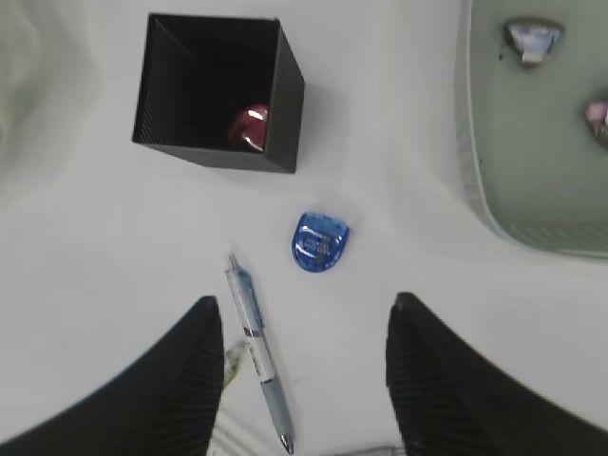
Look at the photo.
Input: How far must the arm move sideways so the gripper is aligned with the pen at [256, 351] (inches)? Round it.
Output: Roughly 1 inch left.
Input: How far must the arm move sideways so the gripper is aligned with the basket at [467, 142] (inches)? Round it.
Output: Roughly 4 inches right.
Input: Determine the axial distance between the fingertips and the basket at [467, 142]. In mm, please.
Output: About 141 millimetres, forward only.
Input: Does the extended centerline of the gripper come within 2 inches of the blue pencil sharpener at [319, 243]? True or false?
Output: false
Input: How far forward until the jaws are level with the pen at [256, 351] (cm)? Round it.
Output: About 16 centimetres, forward only.
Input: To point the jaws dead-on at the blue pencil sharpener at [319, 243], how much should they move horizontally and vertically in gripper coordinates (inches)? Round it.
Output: You'd move 1 inch right and 3 inches down.
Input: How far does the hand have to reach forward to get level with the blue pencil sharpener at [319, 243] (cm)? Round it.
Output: It's 19 centimetres.
